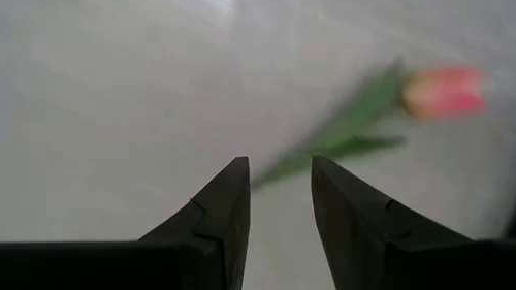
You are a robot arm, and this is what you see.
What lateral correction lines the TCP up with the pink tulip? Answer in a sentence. Relative to the jaws, the side-to-side position of the pink tulip is 4.5 in right.
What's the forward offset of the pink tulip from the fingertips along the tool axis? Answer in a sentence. The along-axis distance from the fingertips to the pink tulip works out to 4.3 in.
